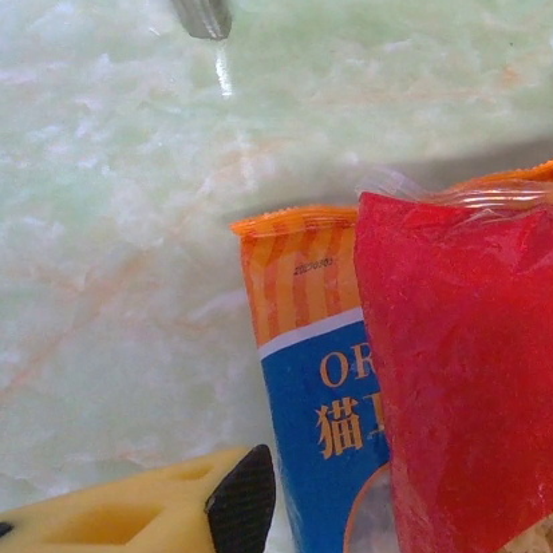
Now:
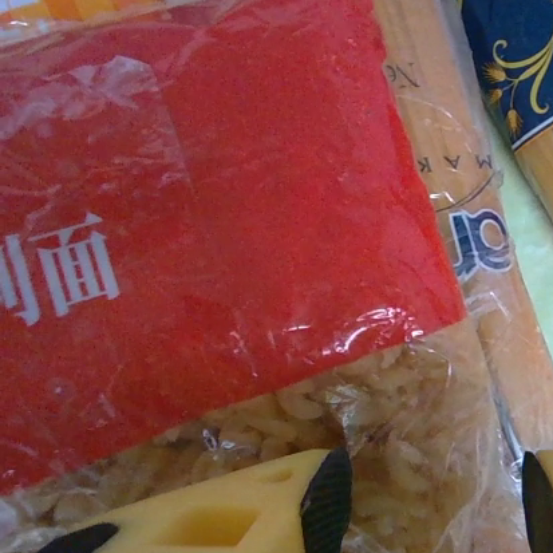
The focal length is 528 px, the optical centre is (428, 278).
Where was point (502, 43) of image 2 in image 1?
out of view
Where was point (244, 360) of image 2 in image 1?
out of view
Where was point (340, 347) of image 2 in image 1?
out of view
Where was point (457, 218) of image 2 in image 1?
out of view
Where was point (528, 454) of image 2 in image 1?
on the gripper
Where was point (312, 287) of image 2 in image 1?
out of view
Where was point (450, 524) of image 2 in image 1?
out of view
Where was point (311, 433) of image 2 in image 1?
out of view
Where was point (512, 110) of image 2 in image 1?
out of view
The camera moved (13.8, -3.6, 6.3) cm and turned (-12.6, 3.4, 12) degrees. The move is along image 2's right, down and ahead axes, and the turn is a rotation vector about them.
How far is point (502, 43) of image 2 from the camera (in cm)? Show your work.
In image 1: out of view, so can't triangulate
Depth ≈ 17.3 cm
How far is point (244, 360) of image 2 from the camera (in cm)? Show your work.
In image 1: out of view, so can't triangulate
Depth ≈ 7.8 cm
